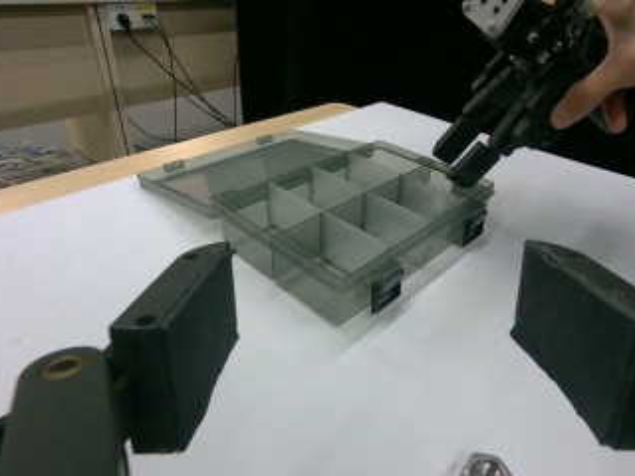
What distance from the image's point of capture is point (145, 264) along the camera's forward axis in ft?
1.057

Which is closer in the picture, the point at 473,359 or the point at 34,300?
the point at 473,359

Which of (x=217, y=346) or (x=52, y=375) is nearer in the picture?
(x=52, y=375)

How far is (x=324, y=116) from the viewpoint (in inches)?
26.60

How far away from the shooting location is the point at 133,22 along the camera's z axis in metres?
1.521

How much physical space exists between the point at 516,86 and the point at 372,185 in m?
0.144

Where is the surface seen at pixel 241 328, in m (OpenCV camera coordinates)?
(-0.047, 0.057, 0.273)

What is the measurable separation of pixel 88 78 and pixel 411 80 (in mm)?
1112

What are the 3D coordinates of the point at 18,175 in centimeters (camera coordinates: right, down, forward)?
(-121.2, -25.5, 180.6)

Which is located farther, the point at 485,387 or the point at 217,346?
the point at 485,387

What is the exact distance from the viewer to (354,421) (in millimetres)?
220

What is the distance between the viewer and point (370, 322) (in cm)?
27.9

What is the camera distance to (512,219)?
396 mm

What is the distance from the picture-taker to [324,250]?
0.325 metres

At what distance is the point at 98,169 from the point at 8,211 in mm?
106

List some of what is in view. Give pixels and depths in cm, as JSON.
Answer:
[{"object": "box", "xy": [350, 233], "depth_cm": 29.8}]

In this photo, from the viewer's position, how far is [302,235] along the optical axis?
30.6cm

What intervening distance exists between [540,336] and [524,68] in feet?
0.870
